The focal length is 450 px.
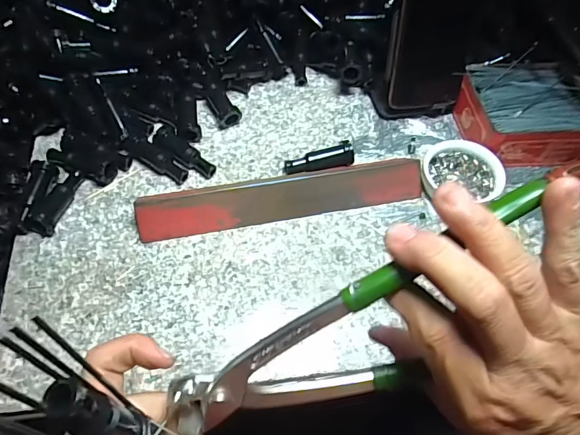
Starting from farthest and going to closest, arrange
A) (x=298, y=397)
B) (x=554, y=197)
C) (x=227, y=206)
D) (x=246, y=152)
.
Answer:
1. (x=246, y=152)
2. (x=227, y=206)
3. (x=298, y=397)
4. (x=554, y=197)

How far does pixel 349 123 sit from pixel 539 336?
1.123 feet

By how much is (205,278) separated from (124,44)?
0.246 meters

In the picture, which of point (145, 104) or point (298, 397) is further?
point (145, 104)

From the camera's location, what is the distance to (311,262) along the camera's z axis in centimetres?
38.7

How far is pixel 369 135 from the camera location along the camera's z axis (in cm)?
48.1

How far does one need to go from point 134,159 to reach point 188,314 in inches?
6.73

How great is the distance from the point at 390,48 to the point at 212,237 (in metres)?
0.256

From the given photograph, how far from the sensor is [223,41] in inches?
19.76

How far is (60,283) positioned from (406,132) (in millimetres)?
368

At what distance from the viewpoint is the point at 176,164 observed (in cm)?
42.8

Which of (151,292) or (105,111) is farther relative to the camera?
(105,111)

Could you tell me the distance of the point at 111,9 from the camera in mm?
457

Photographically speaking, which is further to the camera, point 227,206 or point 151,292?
point 227,206

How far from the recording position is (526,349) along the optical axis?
18.0 cm

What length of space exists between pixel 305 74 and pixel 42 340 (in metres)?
0.378

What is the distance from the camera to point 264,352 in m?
0.206

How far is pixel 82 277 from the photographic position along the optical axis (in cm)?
36.4

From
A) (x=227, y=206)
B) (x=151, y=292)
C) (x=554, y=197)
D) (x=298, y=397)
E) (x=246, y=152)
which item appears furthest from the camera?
(x=246, y=152)

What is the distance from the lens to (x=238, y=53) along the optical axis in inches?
20.28

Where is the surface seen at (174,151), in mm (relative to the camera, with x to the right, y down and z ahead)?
(-110, -63, 429)

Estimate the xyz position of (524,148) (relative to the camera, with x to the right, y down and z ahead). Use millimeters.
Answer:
(228, -67, 451)

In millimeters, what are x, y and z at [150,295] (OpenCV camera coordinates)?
(-113, 63, 359)
